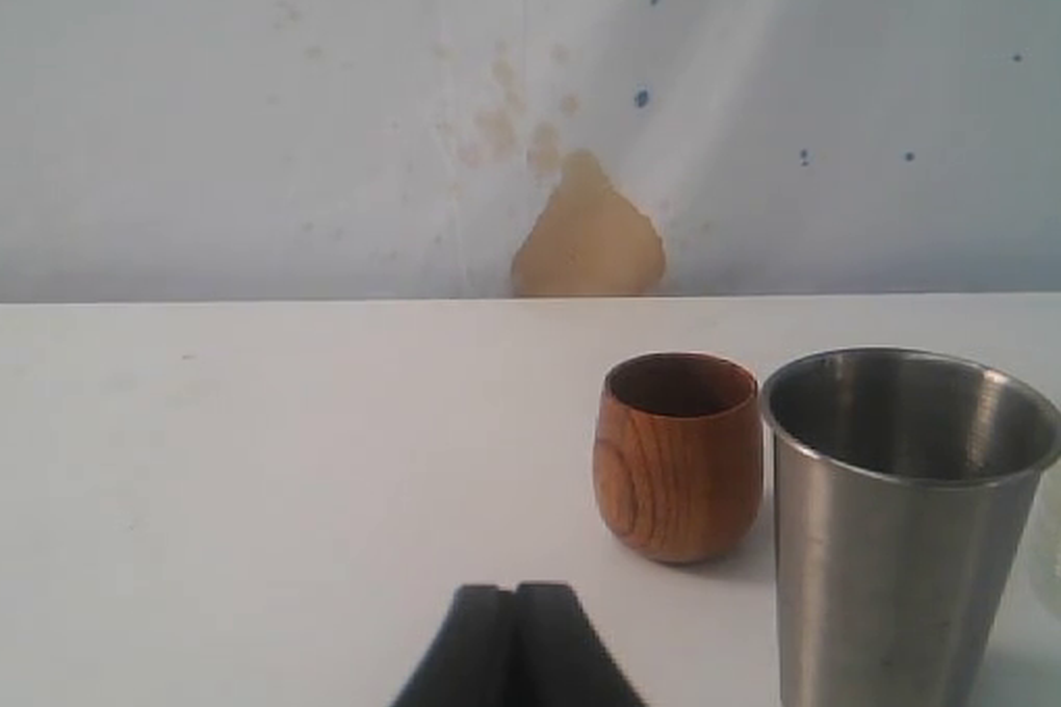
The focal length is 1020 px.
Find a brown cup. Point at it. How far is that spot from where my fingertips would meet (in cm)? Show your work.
Where the fingertips would meet: pixel (510, 641), depth ≈ 12.0 cm
Brown cup: pixel (677, 456), depth ≈ 40.6 cm
Ahead = object depth − fingertip depth = 40.6 − 12.0 = 28.6 cm
Right of the fingertips ≈ 7.0 cm
Down from the fingertips ≈ 0.3 cm
Straight-line distance = √(ahead² + right² + down²) = √(28.6² + 7.0² + 0.3²) = 29.4 cm
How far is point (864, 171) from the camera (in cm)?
70.7
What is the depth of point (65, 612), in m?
0.430
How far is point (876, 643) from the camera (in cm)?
31.9
